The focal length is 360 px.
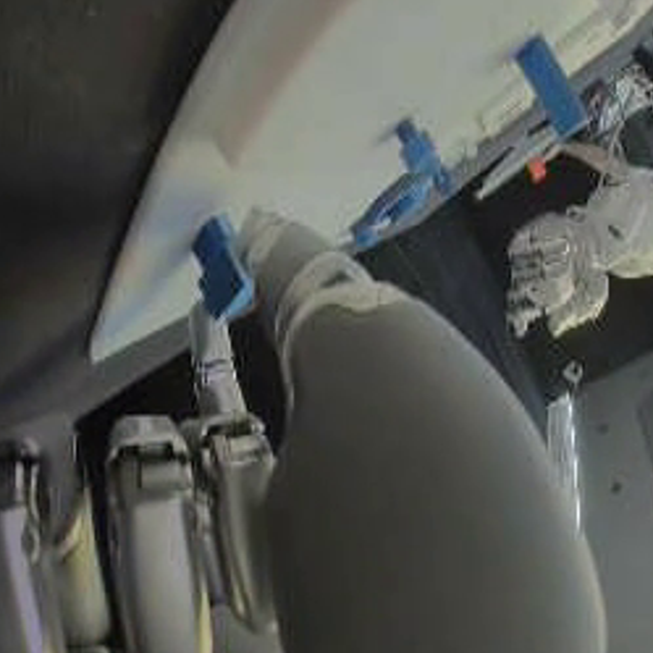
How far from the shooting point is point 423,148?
0.391 ft

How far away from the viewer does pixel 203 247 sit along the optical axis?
119 mm

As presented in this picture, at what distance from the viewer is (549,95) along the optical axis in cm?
12.9

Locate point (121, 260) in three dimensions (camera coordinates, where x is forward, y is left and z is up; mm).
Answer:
(97, 62, 18)

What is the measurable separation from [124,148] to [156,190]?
0.014 meters

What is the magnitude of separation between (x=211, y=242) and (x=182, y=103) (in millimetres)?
49

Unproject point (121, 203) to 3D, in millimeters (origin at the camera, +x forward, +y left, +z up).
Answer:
(85, 55, 28)

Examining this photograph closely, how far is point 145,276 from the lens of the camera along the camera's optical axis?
4.62 inches

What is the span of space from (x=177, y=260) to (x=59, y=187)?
0.065 metres

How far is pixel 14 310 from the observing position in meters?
0.078

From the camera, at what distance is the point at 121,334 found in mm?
144

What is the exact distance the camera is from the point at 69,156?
0.059 metres

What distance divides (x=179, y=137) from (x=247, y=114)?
1.8 centimetres

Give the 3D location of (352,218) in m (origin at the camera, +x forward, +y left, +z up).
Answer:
(0.291, -0.022, 0.072)

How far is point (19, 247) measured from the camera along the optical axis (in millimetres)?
64

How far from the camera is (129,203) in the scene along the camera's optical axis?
0.088 m

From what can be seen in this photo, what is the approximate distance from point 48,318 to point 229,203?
0.228 ft
